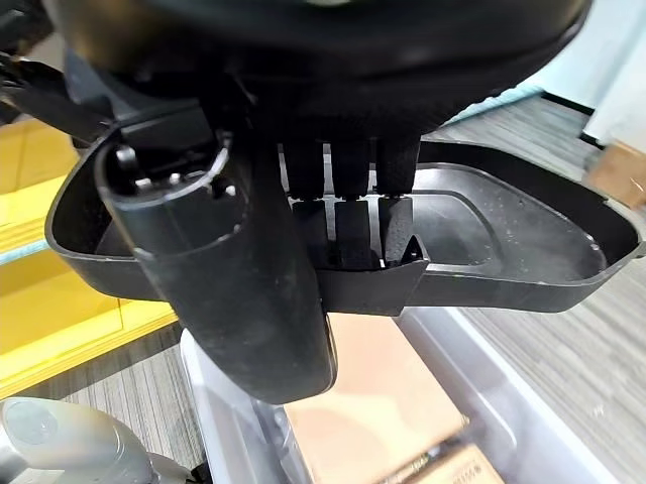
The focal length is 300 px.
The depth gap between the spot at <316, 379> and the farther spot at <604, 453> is 634 mm.
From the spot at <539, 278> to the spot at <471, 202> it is 69 mm.
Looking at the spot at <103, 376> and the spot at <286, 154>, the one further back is the spot at <103, 376>.
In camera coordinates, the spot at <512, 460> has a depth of 428 mm.
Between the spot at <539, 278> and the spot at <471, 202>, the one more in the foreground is the spot at <539, 278>.
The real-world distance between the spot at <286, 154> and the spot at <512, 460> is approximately 541 mm.
